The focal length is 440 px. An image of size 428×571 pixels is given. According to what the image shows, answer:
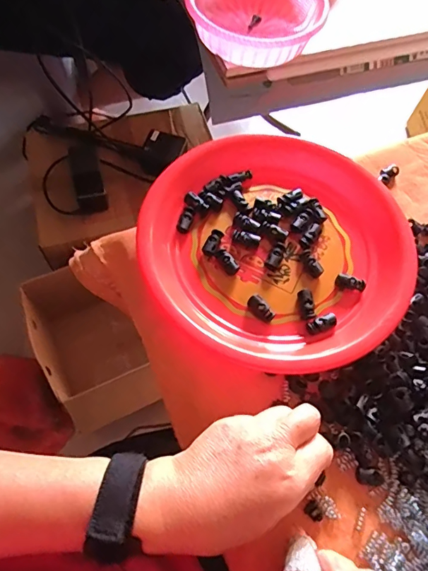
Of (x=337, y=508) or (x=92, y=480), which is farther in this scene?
(x=337, y=508)

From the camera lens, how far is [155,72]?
1317mm

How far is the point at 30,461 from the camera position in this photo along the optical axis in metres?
0.296

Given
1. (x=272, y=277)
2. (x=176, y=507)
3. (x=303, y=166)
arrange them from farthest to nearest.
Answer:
(x=303, y=166)
(x=272, y=277)
(x=176, y=507)

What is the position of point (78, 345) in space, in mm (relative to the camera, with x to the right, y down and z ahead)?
(-279, 123, 907)

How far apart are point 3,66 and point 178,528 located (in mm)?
950

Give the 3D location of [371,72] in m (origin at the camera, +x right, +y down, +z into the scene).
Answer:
(0.260, -0.352, 0.727)

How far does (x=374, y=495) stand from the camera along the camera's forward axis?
14.02 inches

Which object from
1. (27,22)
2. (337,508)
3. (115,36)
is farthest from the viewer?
(115,36)

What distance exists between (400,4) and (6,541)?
4.154ft

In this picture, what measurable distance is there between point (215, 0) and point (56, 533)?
0.630 metres

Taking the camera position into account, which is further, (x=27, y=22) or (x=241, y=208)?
(x=27, y=22)

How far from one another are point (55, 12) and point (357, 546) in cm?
105.2

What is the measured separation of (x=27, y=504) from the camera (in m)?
0.272

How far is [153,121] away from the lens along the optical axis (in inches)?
37.33

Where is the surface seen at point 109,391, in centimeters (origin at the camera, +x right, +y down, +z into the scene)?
(-16.8, 17.2, 71.0)

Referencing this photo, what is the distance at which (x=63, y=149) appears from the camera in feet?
2.746

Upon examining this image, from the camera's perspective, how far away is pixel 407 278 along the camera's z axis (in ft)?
1.335

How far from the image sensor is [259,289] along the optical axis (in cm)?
41.4

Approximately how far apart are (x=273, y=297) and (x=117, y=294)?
168 mm

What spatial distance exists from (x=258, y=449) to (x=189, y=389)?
10.0 centimetres

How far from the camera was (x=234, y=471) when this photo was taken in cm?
29.3

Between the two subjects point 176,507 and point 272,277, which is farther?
point 272,277
